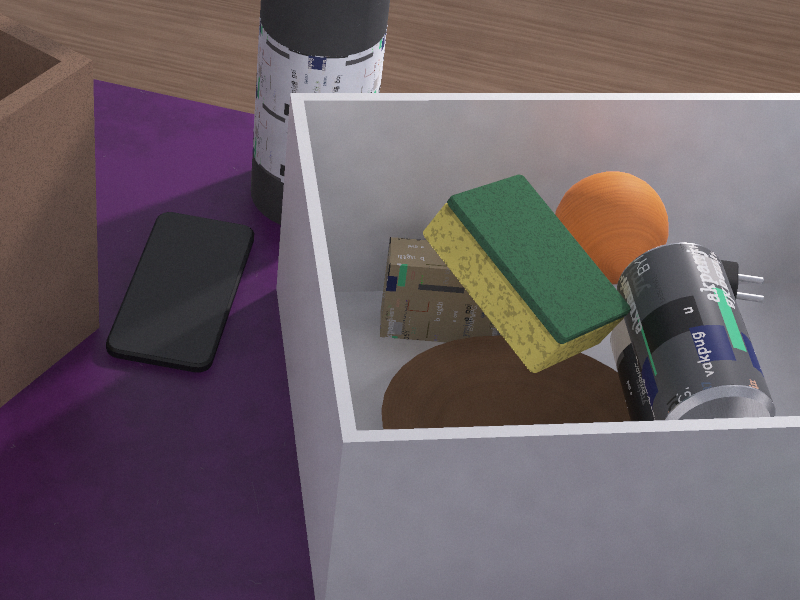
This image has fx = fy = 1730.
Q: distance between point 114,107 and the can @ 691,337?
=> 56.6 centimeters
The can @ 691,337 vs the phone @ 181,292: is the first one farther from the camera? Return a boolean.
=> false
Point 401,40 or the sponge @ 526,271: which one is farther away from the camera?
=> point 401,40
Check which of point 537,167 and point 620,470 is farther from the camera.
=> point 537,167
